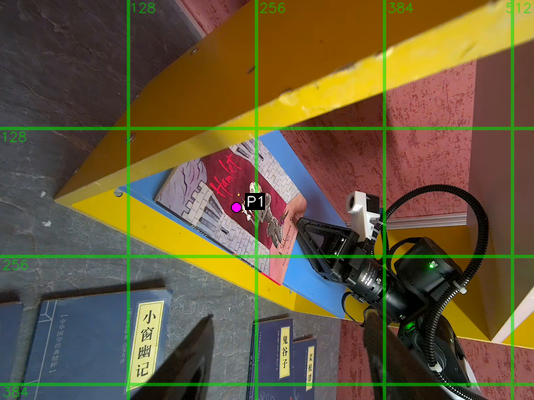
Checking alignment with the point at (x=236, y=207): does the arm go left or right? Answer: left
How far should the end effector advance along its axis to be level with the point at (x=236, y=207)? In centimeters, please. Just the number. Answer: 16.4
